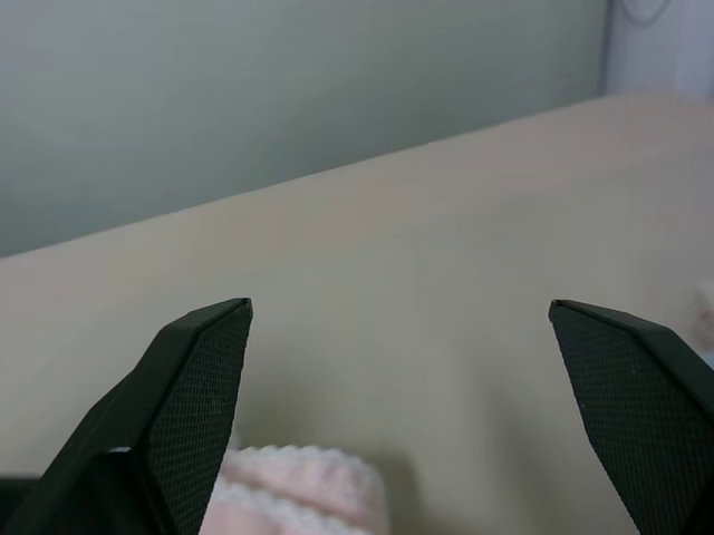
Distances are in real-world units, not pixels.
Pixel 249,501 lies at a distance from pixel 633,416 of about 13.9 cm.
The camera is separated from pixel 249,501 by 16.3 cm.
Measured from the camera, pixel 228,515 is 16.1 cm away.
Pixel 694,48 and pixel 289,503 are 60.5 cm apart.
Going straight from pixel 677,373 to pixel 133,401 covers 7.8 cm.
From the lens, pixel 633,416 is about 7.2 cm away.
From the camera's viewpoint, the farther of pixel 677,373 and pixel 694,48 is pixel 694,48.
